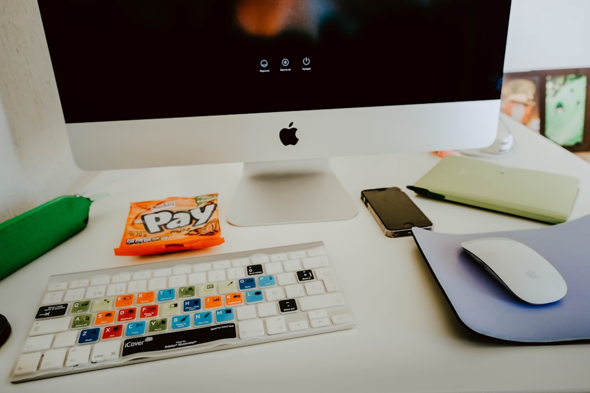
Out of the orange snack bag seen at [171, 225] and the white mouse seen at [518, 269], the one further from the camera is the orange snack bag.
Taking depth into account, the keyboard key seen at [321, 301] and the apple magic keyboard seen at [182, 310] are 5 in apart.
The distance separating the orange snack bag seen at [171, 225] and the black smartphone seen at [394, 211] is roughly 10 in.
The Euclidean distance from the point at [297, 73] to the point at [88, 284] measures 11 in.
The light green notebook seen at [501, 188] appears at a camera distance of 23 in.
From the look of it, the point at [297, 73] is 21 in from the camera.
